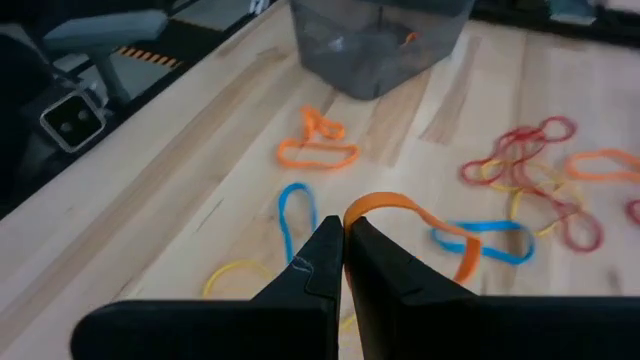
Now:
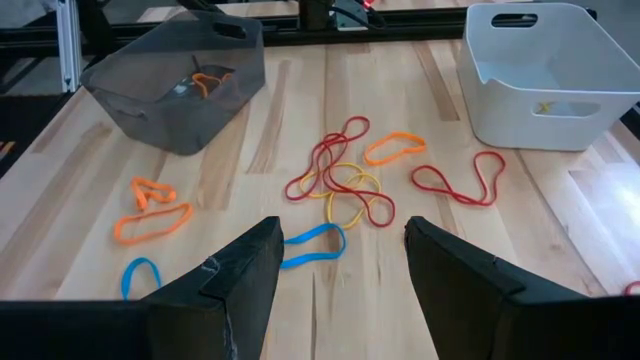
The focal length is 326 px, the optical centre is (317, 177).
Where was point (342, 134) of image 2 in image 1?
[539, 131]
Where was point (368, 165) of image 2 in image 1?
[569, 175]
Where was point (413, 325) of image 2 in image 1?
out of view
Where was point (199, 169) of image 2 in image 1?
[369, 118]
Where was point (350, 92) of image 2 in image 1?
[553, 88]
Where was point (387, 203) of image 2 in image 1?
[590, 226]
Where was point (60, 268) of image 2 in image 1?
[224, 166]
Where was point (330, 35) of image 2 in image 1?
[538, 21]
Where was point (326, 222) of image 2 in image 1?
[508, 220]
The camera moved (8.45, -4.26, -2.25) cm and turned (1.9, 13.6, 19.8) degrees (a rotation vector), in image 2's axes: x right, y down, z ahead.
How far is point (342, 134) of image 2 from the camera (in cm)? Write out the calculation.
Same point in image 1: (539, 131)
Lens distortion: small
With the camera's turn undone = (539, 131) rotated by (-1.9, -13.6, -19.8) degrees = (418, 95)
Shift in x = 418 - 342 = 76 px
Pixels from centre = 418 - 317 = 101 px
Depth = (focal length × move right - pixels from centre × move ahead) / shift = (326 × 8.45 - 101 × (-2.25)) / 76 = (2754.7 - (-227.25)) / 76 = 2981.95 / 76 = 39.2 cm
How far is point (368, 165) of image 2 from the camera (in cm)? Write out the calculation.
Same point in image 1: (569, 175)
Lens distortion: small
With the camera's turn undone = (569, 175) rotated by (-1.9, -13.6, -19.8) degrees = (452, 123)
Shift in x = 452 - 368 = 84 px
Pixels from centre = 452 - 317 = 135 px
Depth = (focal length × move right - pixels from centre × move ahead) / shift = (326 × 8.45 - 135 × (-2.25)) / 84 = (2754.7 - (-303.75)) / 84 = 3058.45 / 84 = 36.4 cm
